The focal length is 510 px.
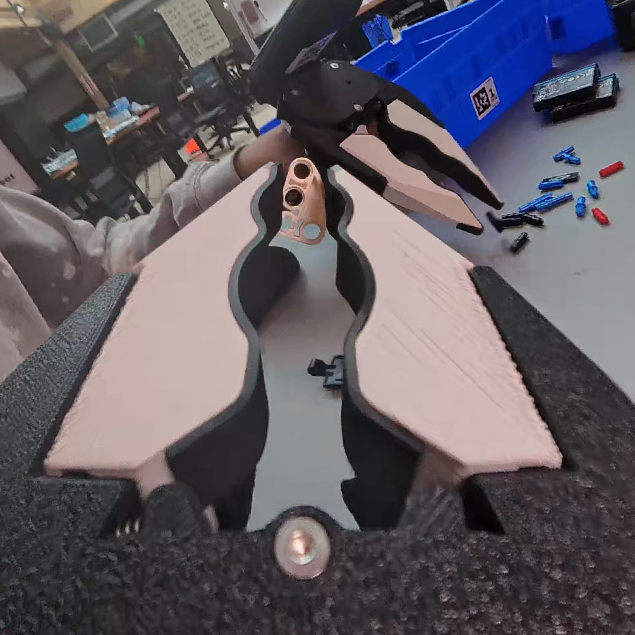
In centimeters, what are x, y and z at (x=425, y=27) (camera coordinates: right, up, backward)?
(14.6, 38.9, -62.1)

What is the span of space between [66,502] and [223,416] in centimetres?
2.0

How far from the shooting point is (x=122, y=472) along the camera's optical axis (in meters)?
0.067

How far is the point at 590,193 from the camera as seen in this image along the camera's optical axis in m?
0.319

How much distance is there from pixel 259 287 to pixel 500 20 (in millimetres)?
357

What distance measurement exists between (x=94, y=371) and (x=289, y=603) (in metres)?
0.042

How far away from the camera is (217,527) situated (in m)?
0.261

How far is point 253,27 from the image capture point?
7.390ft

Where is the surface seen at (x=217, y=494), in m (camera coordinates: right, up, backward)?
(-0.015, -0.024, -0.080)

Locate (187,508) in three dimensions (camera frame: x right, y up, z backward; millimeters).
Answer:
(-15, -21, -63)

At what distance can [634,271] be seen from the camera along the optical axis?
0.258m

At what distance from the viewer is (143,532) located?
0.064 m

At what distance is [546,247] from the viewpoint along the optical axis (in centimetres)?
30.7

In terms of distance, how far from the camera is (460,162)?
0.320m

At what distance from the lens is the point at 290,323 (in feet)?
1.294
